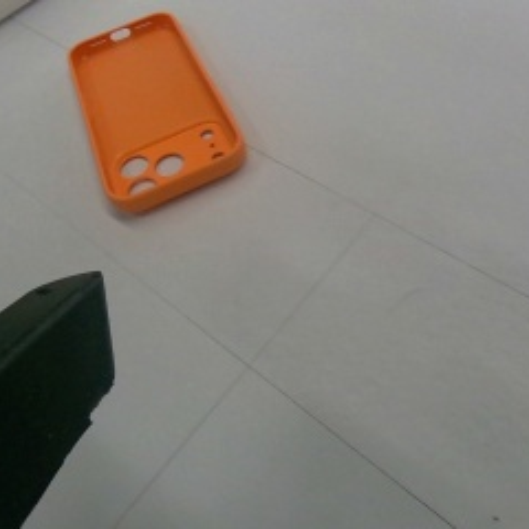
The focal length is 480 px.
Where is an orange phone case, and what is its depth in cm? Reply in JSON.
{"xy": [166, 139], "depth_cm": 27.0}
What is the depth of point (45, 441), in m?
0.070
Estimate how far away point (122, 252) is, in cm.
23.8
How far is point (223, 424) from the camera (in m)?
0.191
